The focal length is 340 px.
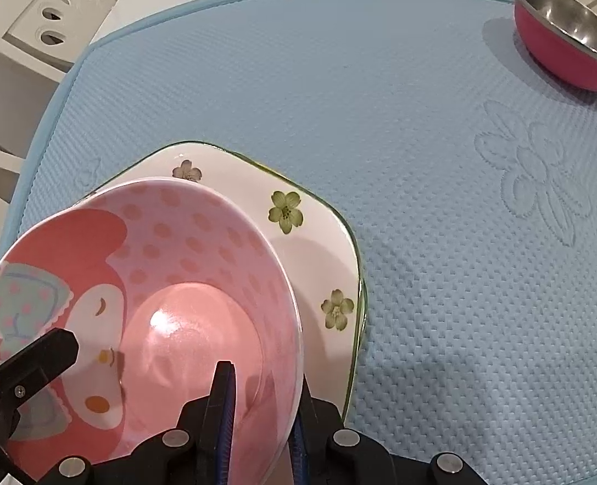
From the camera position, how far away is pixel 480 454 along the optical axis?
0.133 metres

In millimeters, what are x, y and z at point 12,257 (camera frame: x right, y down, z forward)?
(-109, 2, 97)

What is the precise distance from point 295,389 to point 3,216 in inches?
17.01

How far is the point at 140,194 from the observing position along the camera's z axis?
11.2cm

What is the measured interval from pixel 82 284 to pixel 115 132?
0.591 ft

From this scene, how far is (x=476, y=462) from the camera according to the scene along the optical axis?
0.131 meters

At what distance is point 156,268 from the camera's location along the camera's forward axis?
0.134m

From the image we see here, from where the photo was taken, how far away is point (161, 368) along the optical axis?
13.0 cm

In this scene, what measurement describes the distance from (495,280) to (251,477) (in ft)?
0.516

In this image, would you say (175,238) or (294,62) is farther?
(294,62)

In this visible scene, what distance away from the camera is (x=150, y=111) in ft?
0.811

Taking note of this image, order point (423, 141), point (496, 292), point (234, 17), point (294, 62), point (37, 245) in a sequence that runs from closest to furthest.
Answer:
point (37, 245) → point (496, 292) → point (423, 141) → point (294, 62) → point (234, 17)

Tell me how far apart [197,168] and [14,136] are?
89.3cm

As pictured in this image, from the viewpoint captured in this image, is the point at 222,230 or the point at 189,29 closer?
the point at 222,230

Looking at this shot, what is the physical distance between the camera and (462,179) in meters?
0.189

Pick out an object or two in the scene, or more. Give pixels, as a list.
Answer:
- magenta steel bowl [567, 40]

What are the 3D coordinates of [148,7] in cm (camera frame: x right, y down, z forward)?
(-18.9, -33.5, 35.4)

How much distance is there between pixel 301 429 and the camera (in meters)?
0.077
